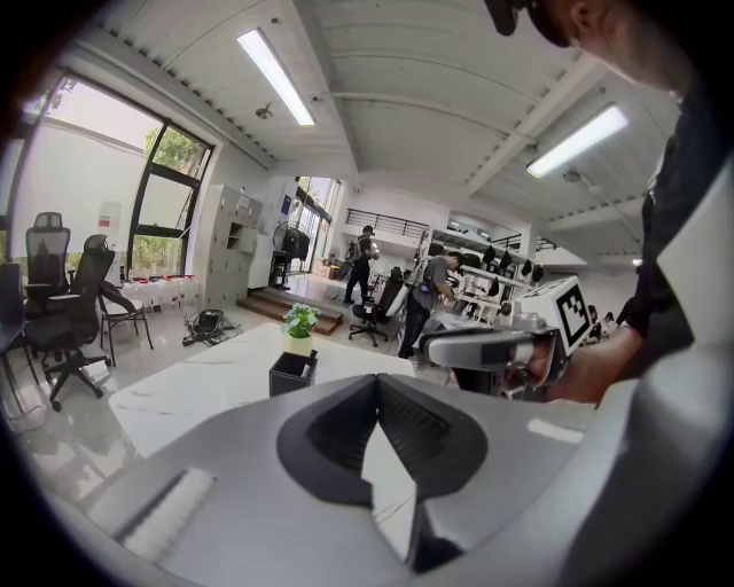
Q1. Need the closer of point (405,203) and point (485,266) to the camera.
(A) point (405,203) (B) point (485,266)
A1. B

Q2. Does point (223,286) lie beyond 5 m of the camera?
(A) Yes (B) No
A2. B

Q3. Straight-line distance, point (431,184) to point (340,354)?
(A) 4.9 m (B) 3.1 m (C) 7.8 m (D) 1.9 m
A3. B

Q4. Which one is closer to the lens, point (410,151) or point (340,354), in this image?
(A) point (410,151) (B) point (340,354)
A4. B

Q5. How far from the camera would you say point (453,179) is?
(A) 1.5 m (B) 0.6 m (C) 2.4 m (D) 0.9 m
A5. C

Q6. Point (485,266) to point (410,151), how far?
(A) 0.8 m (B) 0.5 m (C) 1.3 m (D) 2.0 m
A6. D

